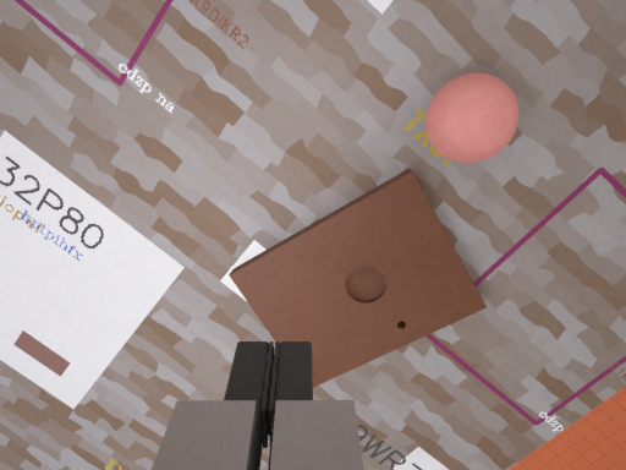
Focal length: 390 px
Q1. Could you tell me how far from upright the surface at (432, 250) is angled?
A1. 90 deg.

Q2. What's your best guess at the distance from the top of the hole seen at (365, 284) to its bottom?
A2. 5 mm.

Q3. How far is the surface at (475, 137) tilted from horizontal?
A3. 23 deg.

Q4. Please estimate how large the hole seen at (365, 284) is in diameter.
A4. 25 mm.

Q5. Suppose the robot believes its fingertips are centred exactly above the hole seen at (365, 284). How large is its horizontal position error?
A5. 41 mm.

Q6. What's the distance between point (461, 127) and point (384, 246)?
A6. 80 mm.

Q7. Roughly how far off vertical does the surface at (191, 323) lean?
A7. 90 deg.

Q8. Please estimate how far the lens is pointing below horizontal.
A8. 72 deg.

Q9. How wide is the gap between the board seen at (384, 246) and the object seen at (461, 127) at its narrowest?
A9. 17 mm.

